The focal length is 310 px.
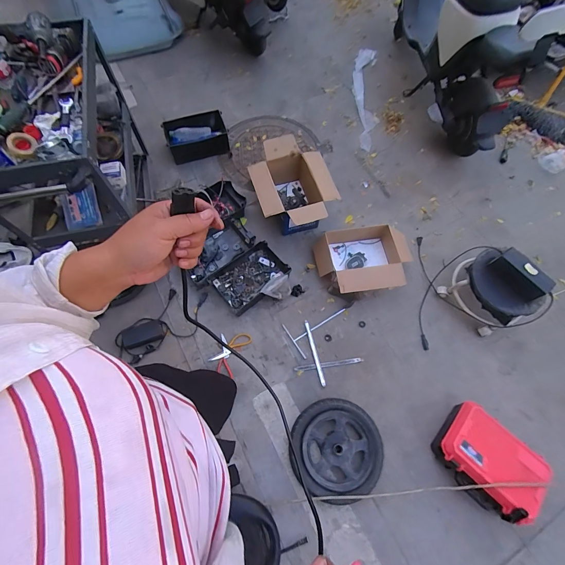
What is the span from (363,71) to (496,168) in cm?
118.2

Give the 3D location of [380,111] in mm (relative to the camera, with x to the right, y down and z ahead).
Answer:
(663, -1154, 2109)

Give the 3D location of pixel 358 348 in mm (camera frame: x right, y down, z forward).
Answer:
(341, 295, 1390)

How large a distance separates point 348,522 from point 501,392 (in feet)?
2.787

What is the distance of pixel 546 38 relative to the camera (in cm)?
120.5

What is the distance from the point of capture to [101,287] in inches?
13.24

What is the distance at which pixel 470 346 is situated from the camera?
1.441m

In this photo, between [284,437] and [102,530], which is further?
[284,437]

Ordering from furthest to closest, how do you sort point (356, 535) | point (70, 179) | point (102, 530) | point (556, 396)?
point (556, 396) > point (356, 535) > point (70, 179) > point (102, 530)

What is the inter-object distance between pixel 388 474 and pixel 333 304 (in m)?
0.717

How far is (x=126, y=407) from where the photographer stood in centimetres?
22.8

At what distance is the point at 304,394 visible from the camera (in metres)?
1.304

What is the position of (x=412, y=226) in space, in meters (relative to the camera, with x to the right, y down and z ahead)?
(0.704, -0.302, 1.690)

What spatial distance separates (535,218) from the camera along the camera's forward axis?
1800 millimetres

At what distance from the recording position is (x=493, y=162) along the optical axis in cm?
193.9

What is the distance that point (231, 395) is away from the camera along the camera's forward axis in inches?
33.98

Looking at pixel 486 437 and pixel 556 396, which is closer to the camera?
pixel 486 437

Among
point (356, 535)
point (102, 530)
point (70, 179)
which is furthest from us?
point (356, 535)

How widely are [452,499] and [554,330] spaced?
953 millimetres

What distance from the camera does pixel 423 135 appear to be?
2014 mm

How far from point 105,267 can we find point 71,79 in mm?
1091

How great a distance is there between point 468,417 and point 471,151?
4.820 ft
